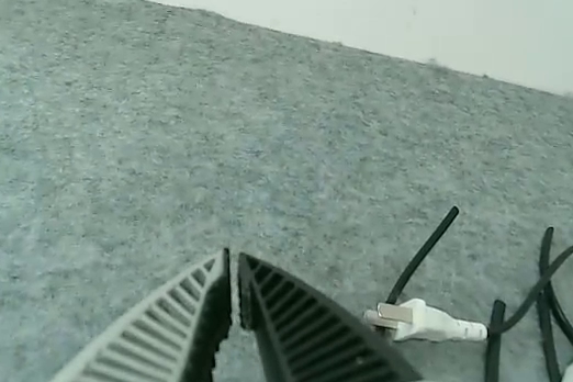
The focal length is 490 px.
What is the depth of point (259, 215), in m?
0.263
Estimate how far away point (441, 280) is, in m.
0.256
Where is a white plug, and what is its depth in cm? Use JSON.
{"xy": [411, 318], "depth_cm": 21.4}
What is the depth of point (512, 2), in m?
0.379
